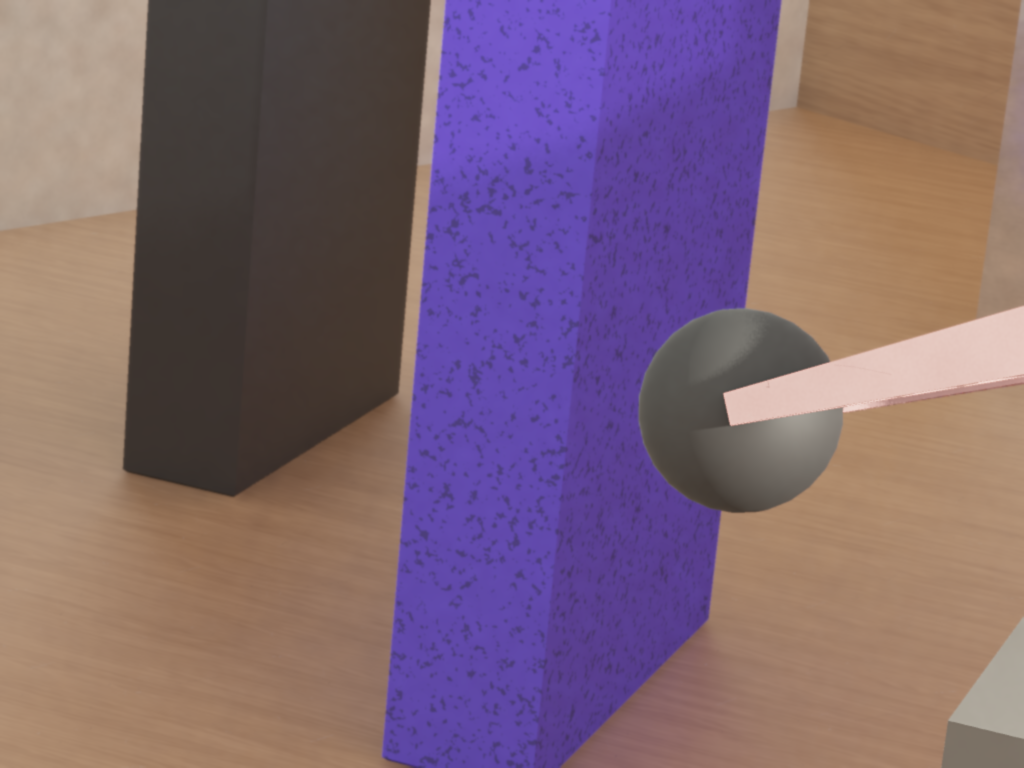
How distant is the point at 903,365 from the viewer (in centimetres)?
66.9

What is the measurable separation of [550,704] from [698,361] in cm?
204.9

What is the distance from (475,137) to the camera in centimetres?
258.4

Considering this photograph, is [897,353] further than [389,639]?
No

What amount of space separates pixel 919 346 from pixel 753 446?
0.158 feet

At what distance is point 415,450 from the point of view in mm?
2683

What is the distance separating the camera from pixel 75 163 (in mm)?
4336

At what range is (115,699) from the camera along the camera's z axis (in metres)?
2.851

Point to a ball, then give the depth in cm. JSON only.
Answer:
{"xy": [701, 417], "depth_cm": 69.5}

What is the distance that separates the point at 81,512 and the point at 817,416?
104.23 inches

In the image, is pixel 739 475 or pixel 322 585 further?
pixel 322 585

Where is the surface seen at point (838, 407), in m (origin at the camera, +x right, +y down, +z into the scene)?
(0.072, 0.005, 0.685)

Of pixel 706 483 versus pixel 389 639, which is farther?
pixel 389 639

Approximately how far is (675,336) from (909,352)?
0.210 ft

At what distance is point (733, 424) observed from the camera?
688 millimetres

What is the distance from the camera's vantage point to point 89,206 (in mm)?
4377

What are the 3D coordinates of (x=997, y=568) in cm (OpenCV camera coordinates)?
(52.7, 20.0, 337.8)

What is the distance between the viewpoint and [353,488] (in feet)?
11.268
